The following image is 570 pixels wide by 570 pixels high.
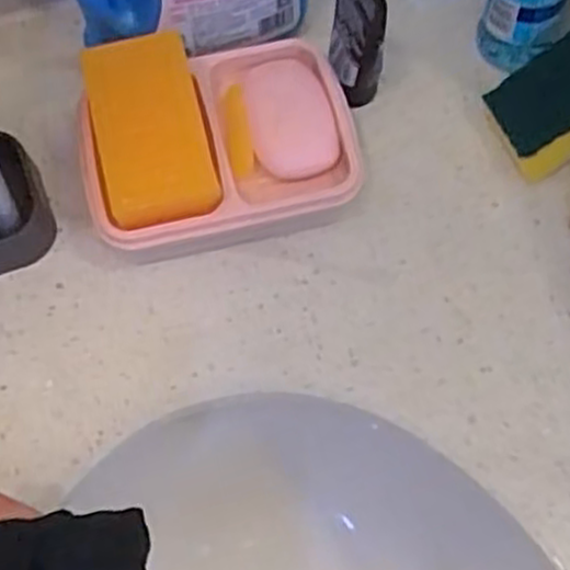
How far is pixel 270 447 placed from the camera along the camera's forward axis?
497 mm

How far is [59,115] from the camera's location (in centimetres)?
53.7

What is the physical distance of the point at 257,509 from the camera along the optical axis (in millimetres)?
517

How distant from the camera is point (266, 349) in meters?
0.47

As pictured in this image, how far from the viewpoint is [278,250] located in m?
0.49

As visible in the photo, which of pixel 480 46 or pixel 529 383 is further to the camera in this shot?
pixel 480 46

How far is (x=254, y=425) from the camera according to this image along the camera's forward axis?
19.14 inches

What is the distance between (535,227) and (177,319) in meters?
0.22

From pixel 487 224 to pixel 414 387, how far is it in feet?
0.37

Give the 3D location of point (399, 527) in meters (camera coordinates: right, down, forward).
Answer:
(0.072, 0.153, 0.535)

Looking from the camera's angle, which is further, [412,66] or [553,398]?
[412,66]

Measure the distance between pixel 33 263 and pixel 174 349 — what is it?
0.10 metres

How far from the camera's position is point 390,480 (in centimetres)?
52.0

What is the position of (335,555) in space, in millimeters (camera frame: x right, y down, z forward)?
(32, 171, 537)

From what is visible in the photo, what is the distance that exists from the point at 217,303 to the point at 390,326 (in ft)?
0.33

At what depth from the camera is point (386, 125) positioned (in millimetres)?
529

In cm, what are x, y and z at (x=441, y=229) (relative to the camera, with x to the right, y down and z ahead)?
(9.3, -3.3, 49.8)

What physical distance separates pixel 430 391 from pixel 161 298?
6.30 inches

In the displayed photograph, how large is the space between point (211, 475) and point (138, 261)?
13.4 centimetres

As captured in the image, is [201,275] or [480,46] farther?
[480,46]

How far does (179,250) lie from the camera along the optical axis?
0.49 meters
